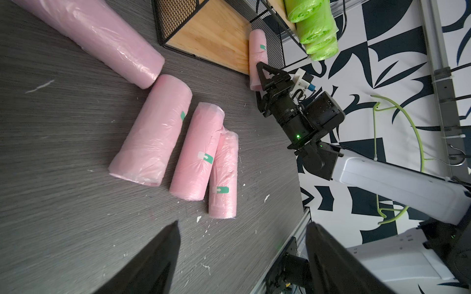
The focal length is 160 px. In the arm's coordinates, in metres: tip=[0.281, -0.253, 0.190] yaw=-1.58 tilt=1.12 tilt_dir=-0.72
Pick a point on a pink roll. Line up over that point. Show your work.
Pink roll: at (85, 20)
Where the gripper would land: (123, 213)
Error right in the picture: about -0.076 m
Error up in the picture: about 0.169 m
Picture right, in the arm's axes = (cos(yaw), sin(yaw)) = (cos(-1.58), sin(-1.58)) = (-0.009, -1.000)
Picture up, in the arm's axes = (-sin(yaw), cos(yaw)) = (1.000, -0.009)
Move = error right * picture right + error up * picture up = -0.076 * (-0.009, -1.000) + 0.169 * (1.000, -0.009) = (0.170, 0.074) m
Target = tip + move = (0.281, -0.253) + (0.170, 0.074) = (0.451, -0.179) m
Length of the move = sqrt(0.170^2 + 0.074^2) = 0.185 m
Lined up before moving (within 0.02 m)? 0.185 >= 0.02, so no
